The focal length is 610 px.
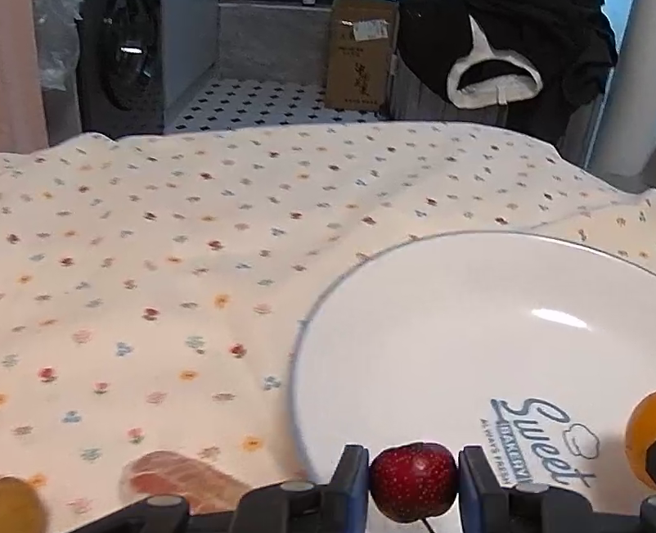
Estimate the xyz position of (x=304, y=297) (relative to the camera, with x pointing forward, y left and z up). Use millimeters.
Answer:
(297, 11, -15)

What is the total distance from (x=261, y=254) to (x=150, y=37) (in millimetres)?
1792

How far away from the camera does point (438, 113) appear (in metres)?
1.182

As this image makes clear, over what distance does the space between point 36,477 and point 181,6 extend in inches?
88.48

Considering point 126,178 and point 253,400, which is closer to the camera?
point 253,400

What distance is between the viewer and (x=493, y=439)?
0.230 meters

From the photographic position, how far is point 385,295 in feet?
0.853

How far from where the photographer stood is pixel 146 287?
297 mm

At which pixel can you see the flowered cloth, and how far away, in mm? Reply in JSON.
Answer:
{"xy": [137, 261], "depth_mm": 315}

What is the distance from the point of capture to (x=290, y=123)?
7.666 feet

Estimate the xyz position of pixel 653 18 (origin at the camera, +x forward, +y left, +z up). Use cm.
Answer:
(103.4, -63.5, 52.0)

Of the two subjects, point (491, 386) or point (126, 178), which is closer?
point (491, 386)

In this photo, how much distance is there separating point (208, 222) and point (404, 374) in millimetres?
168

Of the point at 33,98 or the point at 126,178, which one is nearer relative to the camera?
the point at 126,178

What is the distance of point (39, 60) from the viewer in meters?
1.254

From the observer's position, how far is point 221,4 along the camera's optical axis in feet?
8.342

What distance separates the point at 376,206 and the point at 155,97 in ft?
5.969

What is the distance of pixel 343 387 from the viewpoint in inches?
8.70

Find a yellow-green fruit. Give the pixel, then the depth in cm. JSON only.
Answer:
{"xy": [7, 512], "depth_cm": 17.5}
